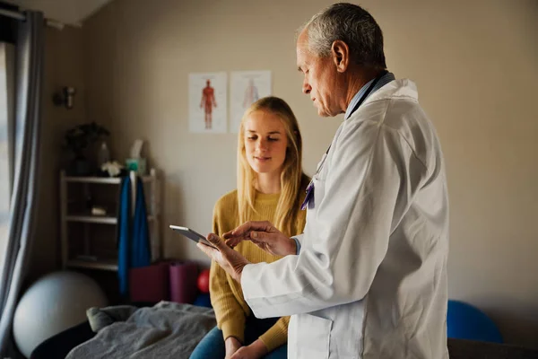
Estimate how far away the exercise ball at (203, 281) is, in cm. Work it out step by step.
Opposite edges: (205, 269), (204, 293)
Actual size ≈ 15.1 cm
Size in the image = √((205 − 204)² + (293 − 269)²) = 24 px
Focal length ≈ 500 px
Distance = focal length × actual size ÷ size in the image = 500 × 15.1 ÷ 24 = 314.6 cm
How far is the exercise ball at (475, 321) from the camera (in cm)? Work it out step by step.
Opposite edges: (447, 328), (501, 334)
Actual size ≈ 28.3 cm
Size in the image = √((501 − 447)² + (334 − 328)²) = 54 px
Distance = focal length × actual size ÷ size in the image = 500 × 28.3 ÷ 54 = 262.0 cm
